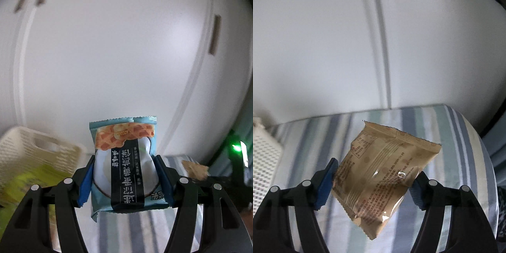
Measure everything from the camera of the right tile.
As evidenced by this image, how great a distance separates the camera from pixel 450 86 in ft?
0.674

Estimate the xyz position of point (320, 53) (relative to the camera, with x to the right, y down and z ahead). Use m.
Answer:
(-0.088, -0.113, 0.141)

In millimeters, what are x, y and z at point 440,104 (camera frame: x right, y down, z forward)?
(140, -51, 245)

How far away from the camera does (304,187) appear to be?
2.49 inches

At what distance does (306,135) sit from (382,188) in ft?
0.760

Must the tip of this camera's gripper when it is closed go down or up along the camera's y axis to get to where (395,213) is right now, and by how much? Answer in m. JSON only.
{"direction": "down", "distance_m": 0.090}

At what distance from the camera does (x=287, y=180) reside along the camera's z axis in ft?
0.561

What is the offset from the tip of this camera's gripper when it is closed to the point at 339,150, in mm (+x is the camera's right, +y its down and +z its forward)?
(-63, 6, 82)

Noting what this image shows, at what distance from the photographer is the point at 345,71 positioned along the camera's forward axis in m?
0.175

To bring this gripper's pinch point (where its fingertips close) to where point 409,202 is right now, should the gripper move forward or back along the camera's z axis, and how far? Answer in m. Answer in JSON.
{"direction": "forward", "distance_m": 0.023}

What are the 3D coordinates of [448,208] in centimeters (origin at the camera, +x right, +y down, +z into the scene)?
(11.0, 12.4, 12.9)

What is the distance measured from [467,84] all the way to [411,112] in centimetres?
14.9

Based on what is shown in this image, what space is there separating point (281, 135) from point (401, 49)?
333mm

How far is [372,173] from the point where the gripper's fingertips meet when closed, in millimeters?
46

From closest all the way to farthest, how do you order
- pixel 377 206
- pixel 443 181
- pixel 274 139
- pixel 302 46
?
pixel 377 206 < pixel 302 46 < pixel 443 181 < pixel 274 139

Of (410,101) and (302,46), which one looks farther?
(410,101)

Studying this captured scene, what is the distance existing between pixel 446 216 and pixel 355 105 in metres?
0.264

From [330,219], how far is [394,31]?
298 millimetres

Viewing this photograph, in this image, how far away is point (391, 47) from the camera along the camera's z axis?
0.149 m

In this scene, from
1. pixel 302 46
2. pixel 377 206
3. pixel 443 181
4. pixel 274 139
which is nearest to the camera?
pixel 377 206

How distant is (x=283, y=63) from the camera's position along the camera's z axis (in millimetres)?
134

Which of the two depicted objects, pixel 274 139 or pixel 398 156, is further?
pixel 274 139

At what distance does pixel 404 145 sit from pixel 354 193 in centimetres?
5.4

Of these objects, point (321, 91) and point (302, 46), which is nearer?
point (302, 46)

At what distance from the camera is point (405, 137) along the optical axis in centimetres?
10.1

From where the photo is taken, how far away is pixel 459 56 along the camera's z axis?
15.1 cm

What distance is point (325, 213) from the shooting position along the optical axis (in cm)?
14.2
